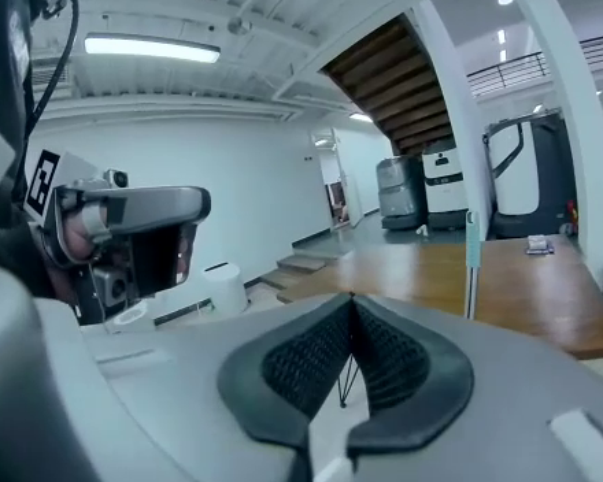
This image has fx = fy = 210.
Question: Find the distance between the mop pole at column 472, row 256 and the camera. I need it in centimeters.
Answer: 27.1 cm

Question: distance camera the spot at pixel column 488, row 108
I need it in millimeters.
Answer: 3501 mm

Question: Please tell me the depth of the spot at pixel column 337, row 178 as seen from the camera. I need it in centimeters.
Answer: 411.4 cm

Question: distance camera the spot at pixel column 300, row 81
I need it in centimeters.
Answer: 223.2 cm

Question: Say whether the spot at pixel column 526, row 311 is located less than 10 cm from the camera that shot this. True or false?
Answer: false

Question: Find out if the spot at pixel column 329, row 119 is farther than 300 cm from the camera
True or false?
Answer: true

